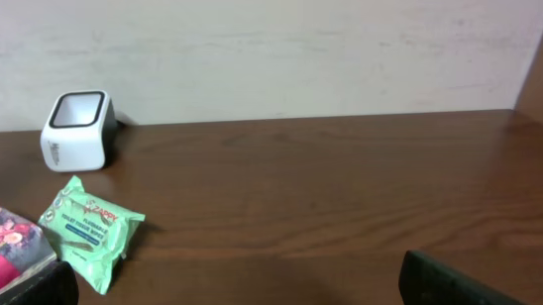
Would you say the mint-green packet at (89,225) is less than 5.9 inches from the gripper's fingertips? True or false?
False.
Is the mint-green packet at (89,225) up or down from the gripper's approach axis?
Down.
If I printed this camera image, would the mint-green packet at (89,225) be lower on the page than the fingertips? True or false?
False.
